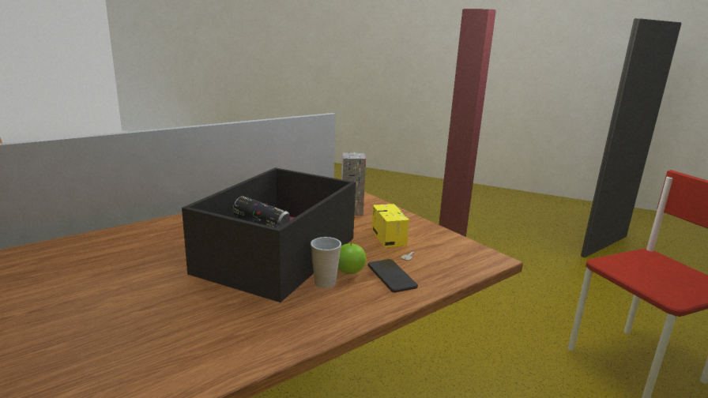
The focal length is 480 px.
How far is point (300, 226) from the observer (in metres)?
1.067

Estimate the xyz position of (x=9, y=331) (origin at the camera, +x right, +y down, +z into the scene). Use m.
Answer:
(-0.655, 0.252, 0.914)

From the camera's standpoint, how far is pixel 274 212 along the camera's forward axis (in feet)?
3.687

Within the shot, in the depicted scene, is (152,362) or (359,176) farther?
(359,176)

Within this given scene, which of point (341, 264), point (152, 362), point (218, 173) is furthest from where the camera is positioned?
point (218, 173)

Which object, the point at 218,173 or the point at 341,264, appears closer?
the point at 341,264

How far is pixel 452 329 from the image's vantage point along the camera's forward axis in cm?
238.9

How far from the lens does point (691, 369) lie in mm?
2179

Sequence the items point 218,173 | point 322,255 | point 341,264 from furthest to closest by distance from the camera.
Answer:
point 218,173 > point 341,264 > point 322,255

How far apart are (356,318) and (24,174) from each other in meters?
0.965

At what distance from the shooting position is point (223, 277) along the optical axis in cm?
109.6

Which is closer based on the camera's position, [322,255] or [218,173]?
[322,255]

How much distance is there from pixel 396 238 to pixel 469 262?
0.674 feet

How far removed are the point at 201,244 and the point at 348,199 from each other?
0.401 metres

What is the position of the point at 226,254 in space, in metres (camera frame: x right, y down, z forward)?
(-0.284, 0.124, 1.070)

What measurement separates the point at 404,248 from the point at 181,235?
622mm

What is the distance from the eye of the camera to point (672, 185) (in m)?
2.141

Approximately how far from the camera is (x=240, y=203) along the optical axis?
1.152 m

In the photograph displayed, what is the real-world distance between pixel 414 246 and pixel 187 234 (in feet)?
1.969

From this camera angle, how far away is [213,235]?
1069 millimetres

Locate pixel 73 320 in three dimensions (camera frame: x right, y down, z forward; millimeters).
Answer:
(-558, 241, 955)

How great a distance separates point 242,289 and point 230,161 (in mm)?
654

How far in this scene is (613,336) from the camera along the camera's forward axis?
7.837 feet
